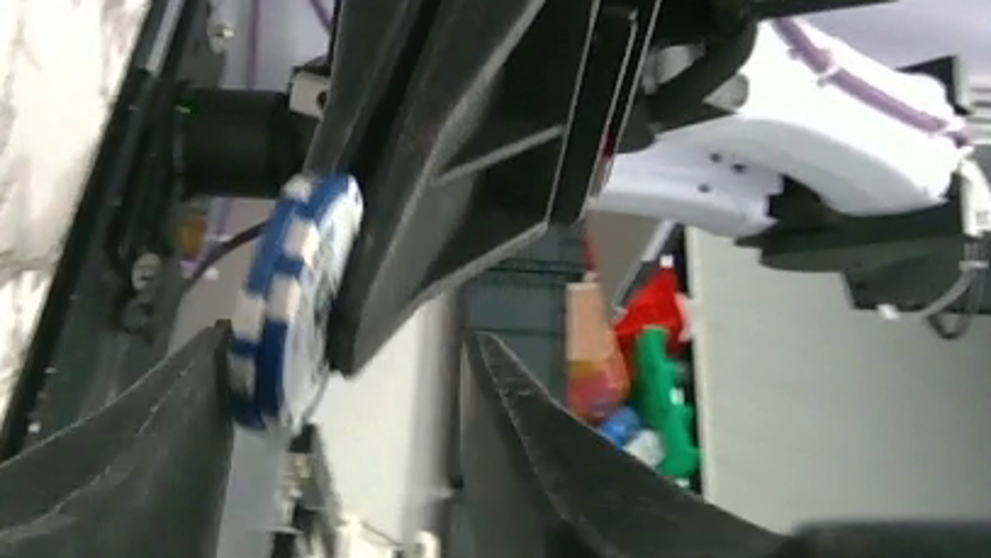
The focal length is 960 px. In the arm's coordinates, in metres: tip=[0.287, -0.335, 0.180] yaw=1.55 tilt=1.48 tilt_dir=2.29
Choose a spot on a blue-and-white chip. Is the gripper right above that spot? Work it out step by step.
Blue-and-white chip: at (276, 356)
Spot straight below the gripper: (318, 352)
Offset right in the picture ≈ -0.021 m
Offset up in the picture ≈ 0.005 m
Picture right, in the arm's axes = (cos(yaw), sin(yaw)) = (cos(1.55), sin(1.55)) = (0.021, 1.000)
Picture up, in the arm's axes = (-sin(yaw), cos(yaw)) = (-1.000, 0.021)
Move = offset right × picture right + offset up × picture up = -0.021 × (0.021, 1.000) + 0.005 × (-1.000, 0.021) = (-0.005, -0.021) m
Goal = tip + move = (0.287, -0.335) + (-0.005, -0.021) = (0.282, -0.356) m
Distance to move = √((-0.005)² + (-0.021)²) = 0.022 m
Lined up (within 0.02 m)? 0.022 ≥ 0.02, so no
